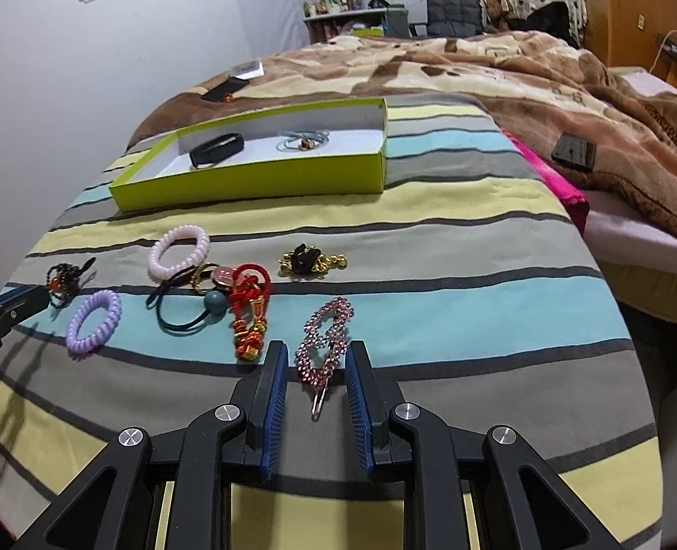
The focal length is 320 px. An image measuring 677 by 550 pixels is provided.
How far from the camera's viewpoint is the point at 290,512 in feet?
0.310

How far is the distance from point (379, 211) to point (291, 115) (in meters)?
0.204

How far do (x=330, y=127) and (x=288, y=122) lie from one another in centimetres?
5.0

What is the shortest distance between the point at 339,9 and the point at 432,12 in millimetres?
757

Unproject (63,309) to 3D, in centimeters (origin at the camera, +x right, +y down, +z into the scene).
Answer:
(-22.5, 3.0, 19.1)

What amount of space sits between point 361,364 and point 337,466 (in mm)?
44

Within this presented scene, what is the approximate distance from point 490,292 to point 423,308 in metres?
0.038

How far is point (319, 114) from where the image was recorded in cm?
33.1

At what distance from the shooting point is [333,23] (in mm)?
2062

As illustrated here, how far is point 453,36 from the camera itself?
1753mm

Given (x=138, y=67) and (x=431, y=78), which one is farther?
(x=138, y=67)

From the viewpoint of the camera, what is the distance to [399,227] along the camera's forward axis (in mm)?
201

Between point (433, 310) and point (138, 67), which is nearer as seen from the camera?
point (433, 310)

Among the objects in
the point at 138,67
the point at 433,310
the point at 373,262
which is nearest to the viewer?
the point at 433,310

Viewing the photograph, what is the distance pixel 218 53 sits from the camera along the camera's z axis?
1.536m

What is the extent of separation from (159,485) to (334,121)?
0.358m

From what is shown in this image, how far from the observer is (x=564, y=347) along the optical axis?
0.410 feet

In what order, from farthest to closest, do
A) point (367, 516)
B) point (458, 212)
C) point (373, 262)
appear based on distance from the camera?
point (458, 212) → point (373, 262) → point (367, 516)

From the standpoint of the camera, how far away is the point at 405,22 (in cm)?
191.5

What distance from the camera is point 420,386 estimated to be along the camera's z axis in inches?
5.01

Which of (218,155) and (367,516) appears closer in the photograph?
(367,516)

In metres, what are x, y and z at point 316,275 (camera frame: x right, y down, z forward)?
(-0.012, 0.000, 0.180)

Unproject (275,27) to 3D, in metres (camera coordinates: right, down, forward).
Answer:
(-0.427, -1.829, 1.807)
